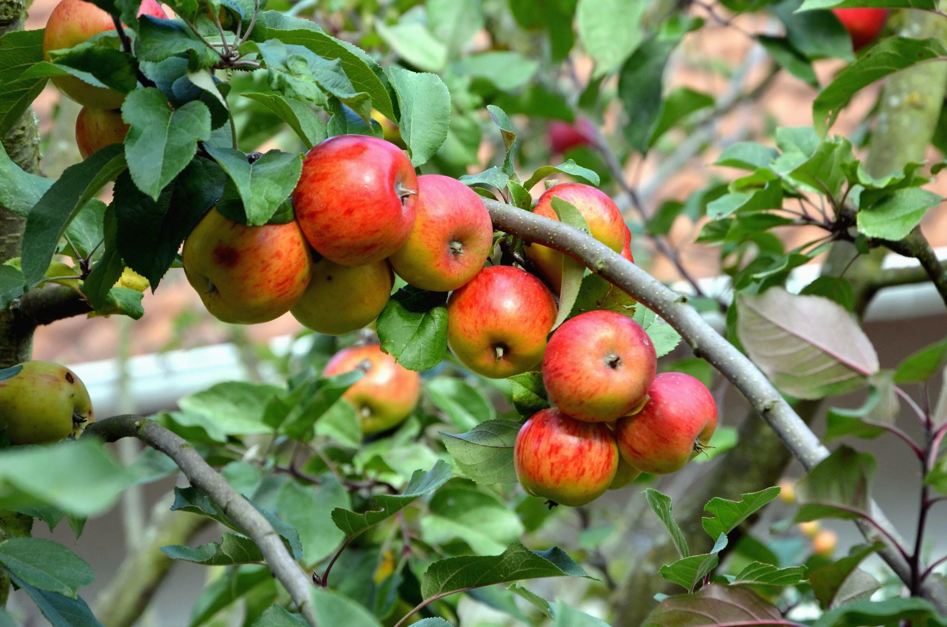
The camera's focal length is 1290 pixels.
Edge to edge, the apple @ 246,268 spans 2.6 inches.
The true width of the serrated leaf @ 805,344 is 2.1 inches.
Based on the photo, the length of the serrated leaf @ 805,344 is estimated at 3.1 inches.
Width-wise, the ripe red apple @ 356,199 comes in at 2.6 inches.
